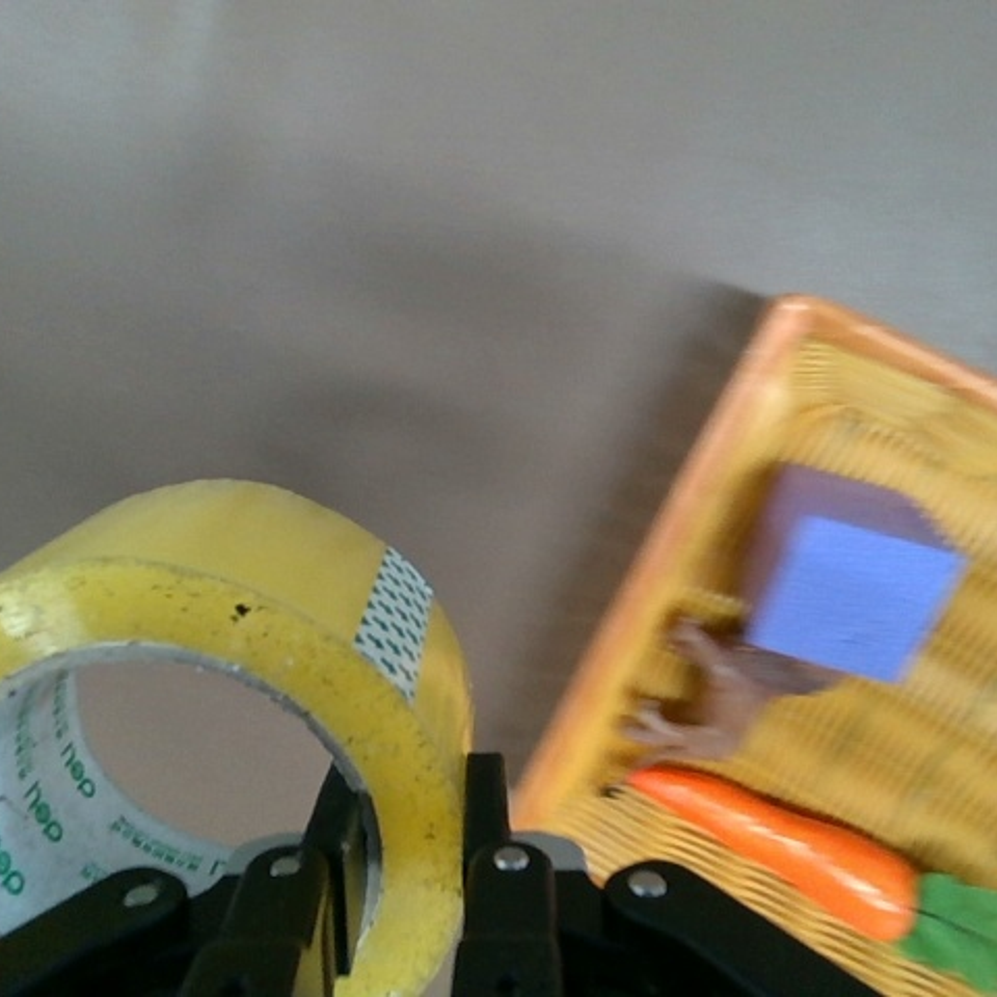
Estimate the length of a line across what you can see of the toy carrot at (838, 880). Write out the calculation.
Real size ≈ 3.9 cm
Edges: (827, 907), (859, 833)
Size in the image = √((859 - 827)² + (907 - 833)²) = 81 px
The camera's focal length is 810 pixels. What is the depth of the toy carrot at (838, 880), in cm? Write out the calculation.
Depth = focal length · real size / size in the image = 810 · 3.9 / 81 = 39.0 cm
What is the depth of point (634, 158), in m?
0.348
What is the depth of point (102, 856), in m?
0.171
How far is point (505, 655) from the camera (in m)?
0.416
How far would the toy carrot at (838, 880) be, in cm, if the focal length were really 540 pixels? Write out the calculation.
Depth = focal length · real size / size in the image = 540 · 3.9 / 81 = 26.0 cm
